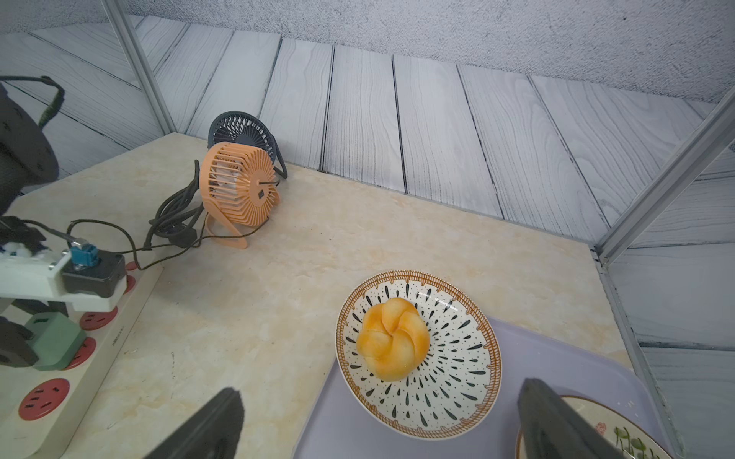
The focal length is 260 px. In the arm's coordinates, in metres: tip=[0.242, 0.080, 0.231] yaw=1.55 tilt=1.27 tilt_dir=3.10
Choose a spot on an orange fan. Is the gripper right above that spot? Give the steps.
Orange fan: pixel (238, 186)
Where the gripper would land: below the picture
Error right in the picture ≈ -0.195 m
Error up in the picture ≈ 0.313 m
Picture right, in the arm's axes = (cos(yaw), sin(yaw)) = (cos(1.55), sin(1.55)) = (0.021, 1.000)
Picture up, in the arm's axes = (-sin(yaw), cos(yaw)) = (-1.000, 0.021)
Move = error right · picture right + error up · picture up = -0.195 · (0.021, 1.000) + 0.313 · (-1.000, 0.021) = (-0.317, -0.188) m
Goal = tip + move = (0.242, 0.080) + (-0.317, -0.188) = (-0.075, -0.108) m
Distance to move = √((-0.317)² + (-0.188)²) = 0.369 m
Lined up (within 0.02 m)? 0.369 ≥ 0.02, so no
